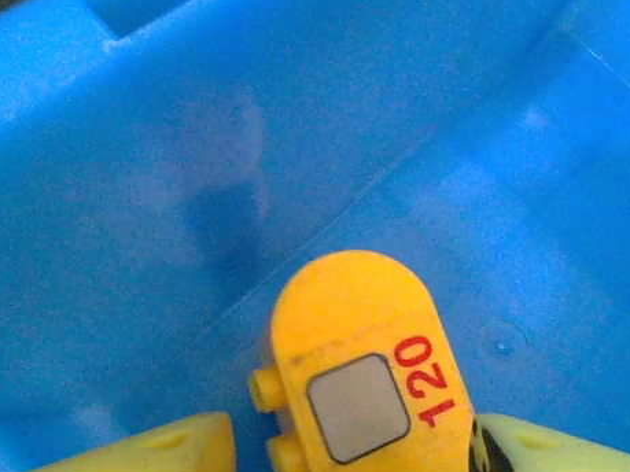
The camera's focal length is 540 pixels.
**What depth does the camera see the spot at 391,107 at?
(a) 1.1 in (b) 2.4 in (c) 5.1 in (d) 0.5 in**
(c) 5.1 in

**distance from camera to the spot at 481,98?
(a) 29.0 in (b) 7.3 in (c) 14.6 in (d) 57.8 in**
(b) 7.3 in

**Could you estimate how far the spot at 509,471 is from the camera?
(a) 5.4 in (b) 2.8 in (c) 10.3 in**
(b) 2.8 in

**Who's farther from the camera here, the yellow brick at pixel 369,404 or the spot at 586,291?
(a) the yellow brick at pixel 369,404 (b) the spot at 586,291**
(b) the spot at 586,291

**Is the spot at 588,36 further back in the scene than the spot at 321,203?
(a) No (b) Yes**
(b) Yes

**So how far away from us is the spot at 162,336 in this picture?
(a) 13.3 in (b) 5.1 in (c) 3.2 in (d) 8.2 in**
(b) 5.1 in

